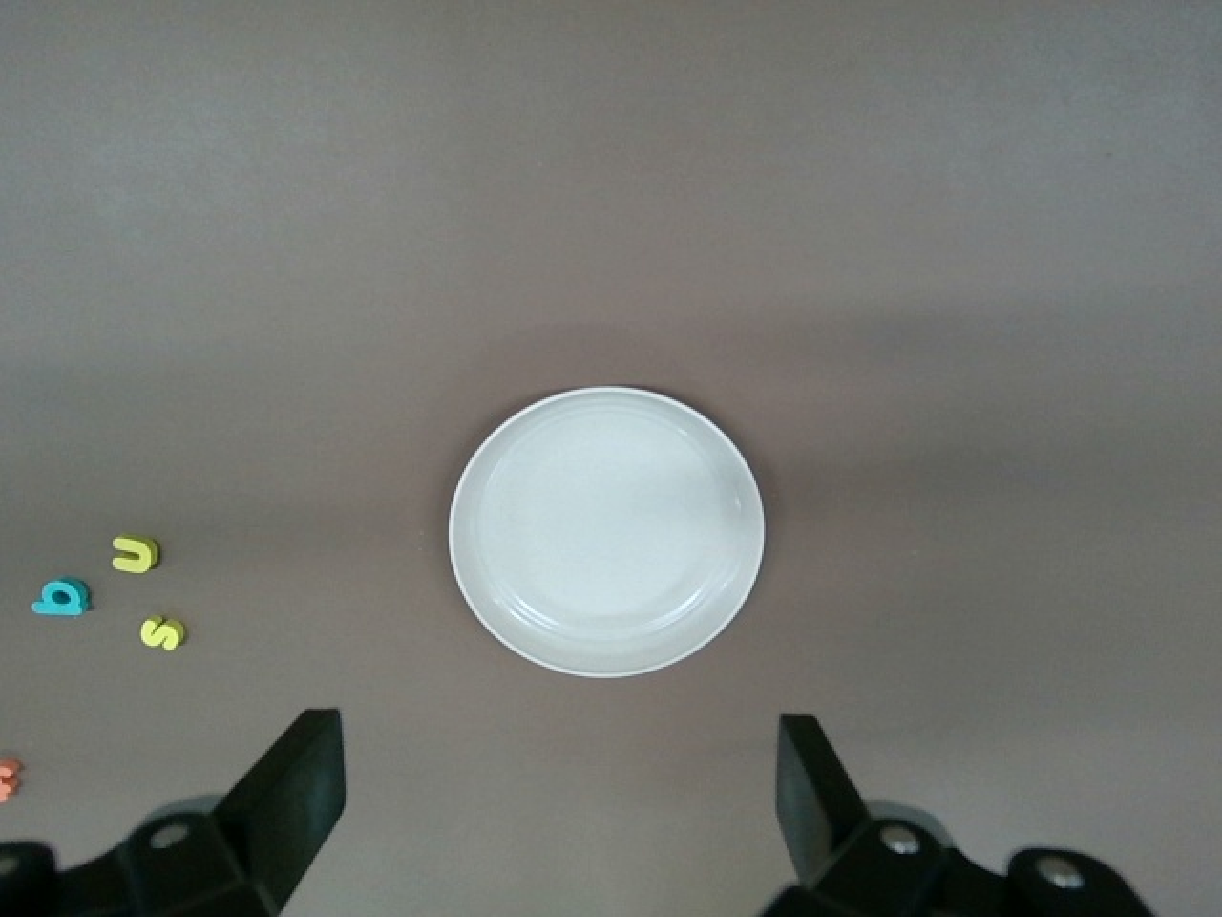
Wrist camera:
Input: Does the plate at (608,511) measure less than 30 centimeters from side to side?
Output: yes
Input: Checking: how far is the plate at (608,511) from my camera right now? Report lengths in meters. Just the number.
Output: 0.478
